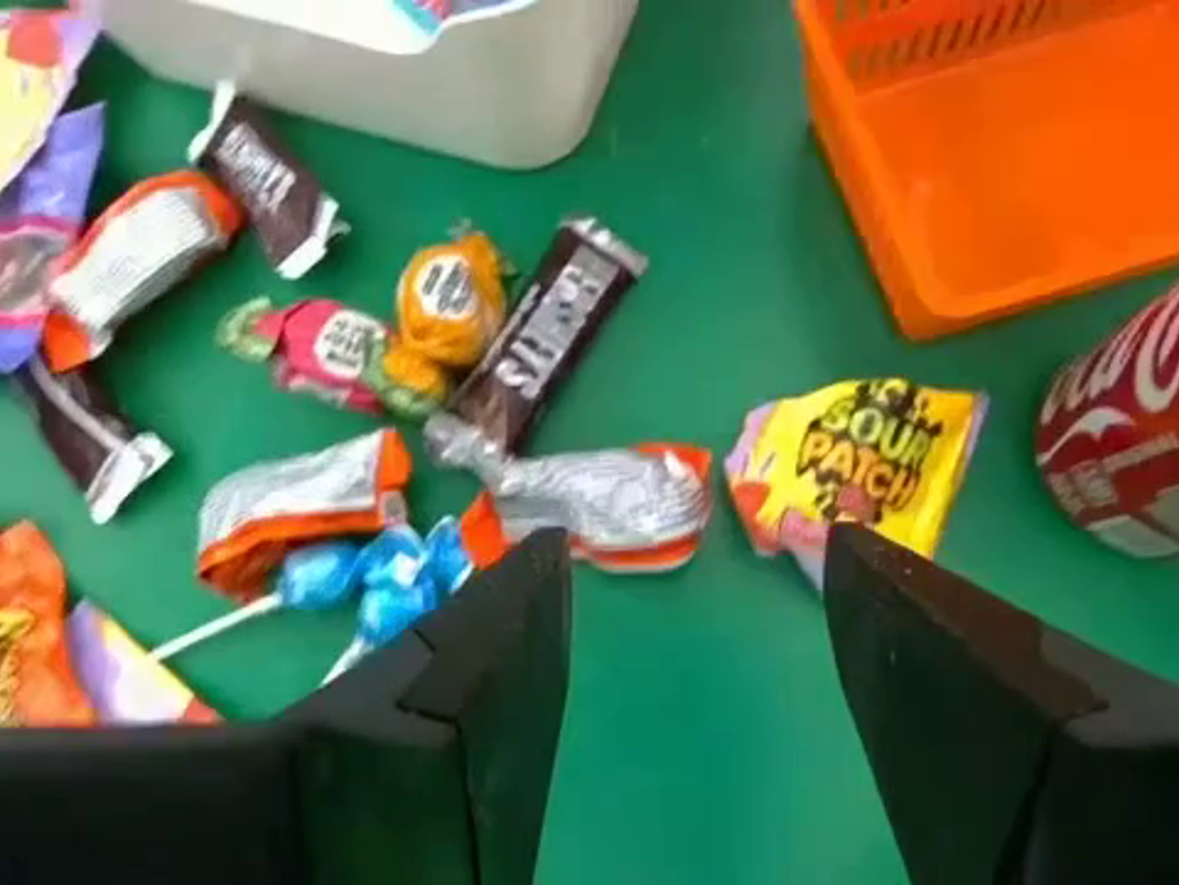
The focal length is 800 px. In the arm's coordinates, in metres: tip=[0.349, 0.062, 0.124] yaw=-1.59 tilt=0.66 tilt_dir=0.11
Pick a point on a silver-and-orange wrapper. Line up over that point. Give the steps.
Silver-and-orange wrapper: pixel (595, 505)
Spot straight below the gripper: (690, 630)
Error right in the image ≈ -0.025 m
Error up in the image ≈ 0.033 m
Image right, in the arm's axes = (cos(yaw), sin(yaw)) = (cos(-1.59), sin(-1.59)) = (-0.019, -1.000)
Image up, in the arm's axes = (-sin(yaw), cos(yaw)) = (1.000, -0.019)
Move = error right × image right + error up × image up = -0.025 × (-0.019, -1.000) + 0.033 × (1.000, -0.019) = (0.033, 0.024) m
New position = tip + move = (0.349, 0.062) + (0.033, 0.024) = (0.382, 0.086) m
Distance to move = √(0.033² + 0.024²) = 0.041 m
Lined up already (within 0.02 m)? 0.041 ≥ 0.02, so no
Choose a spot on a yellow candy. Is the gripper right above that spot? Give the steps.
Yellow candy: pixel (865, 468)
Spot straight below the gripper: (690, 630)
Error right in the image ≈ 0.045 m
Error up in the image ≈ 0.039 m
Image right, in the arm's axes = (cos(yaw), sin(yaw)) = (cos(-1.59), sin(-1.59)) = (-0.019, -1.000)
Image up, in the arm's axes = (-sin(yaw), cos(yaw)) = (1.000, -0.019)
Move = error right × image right + error up × image up = 0.045 × (-0.019, -1.000) + 0.039 × (1.000, -0.019) = (0.038, -0.046) m
New position = tip + move = (0.349, 0.062) + (0.038, -0.046) = (0.387, 0.016) m
Distance to move = √(0.038² + (-0.046)²) = 0.060 m
Lined up (within 0.02 m)? 0.060 ≥ 0.02, so no
